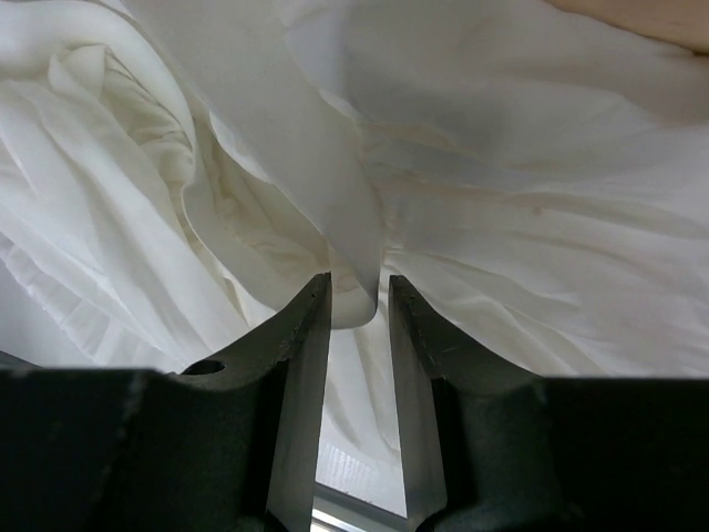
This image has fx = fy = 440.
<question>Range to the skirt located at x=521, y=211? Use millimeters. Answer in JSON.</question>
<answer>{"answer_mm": 177}</answer>
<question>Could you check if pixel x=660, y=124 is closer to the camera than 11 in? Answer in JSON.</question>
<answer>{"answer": true}</answer>
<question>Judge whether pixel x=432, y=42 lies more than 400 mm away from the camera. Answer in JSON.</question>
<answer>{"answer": false}</answer>
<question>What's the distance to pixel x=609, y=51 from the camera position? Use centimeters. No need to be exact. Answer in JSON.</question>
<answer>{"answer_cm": 14}</answer>
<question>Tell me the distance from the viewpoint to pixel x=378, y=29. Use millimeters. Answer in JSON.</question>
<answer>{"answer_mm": 148}</answer>
